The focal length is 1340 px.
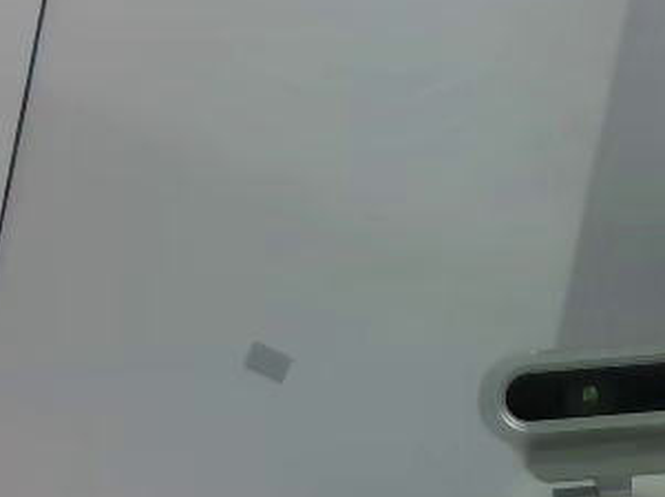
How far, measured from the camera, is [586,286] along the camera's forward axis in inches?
54.00

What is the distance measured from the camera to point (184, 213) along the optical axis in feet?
2.909

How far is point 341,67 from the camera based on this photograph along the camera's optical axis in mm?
895

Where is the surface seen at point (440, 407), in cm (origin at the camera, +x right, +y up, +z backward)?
(7.3, -10.7, -89.8)

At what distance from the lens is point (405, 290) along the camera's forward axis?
35.30 inches

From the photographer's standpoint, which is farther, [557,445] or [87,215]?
[87,215]

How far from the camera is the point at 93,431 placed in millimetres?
881

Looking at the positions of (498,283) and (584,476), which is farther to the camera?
(498,283)

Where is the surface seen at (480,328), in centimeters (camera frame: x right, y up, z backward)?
(10.0, -5.4, -90.0)

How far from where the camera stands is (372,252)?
2.937 feet

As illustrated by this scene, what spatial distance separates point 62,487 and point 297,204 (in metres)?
0.239

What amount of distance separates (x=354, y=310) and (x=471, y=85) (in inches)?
6.68

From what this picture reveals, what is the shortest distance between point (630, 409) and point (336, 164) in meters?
0.408

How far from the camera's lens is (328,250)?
89.3 cm

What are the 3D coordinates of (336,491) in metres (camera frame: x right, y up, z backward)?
(0.003, -0.162, -0.891)

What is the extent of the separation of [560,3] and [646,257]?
1.721 feet

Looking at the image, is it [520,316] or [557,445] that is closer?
[557,445]

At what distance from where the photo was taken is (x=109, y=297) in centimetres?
88.2

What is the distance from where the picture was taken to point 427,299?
2.946ft

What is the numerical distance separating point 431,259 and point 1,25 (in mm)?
308

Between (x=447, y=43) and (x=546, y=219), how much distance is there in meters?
0.135
